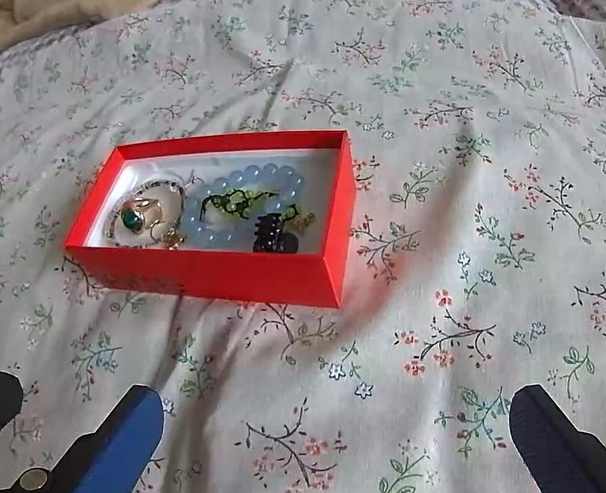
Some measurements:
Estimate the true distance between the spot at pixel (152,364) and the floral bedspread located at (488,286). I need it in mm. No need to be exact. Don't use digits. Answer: Two hundred twenty millimetres.
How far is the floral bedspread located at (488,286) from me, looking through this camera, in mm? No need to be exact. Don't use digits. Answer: Two hundred thirty-nine millimetres.
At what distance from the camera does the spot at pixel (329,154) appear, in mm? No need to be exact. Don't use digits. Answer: Two hundred fifty-nine millimetres.
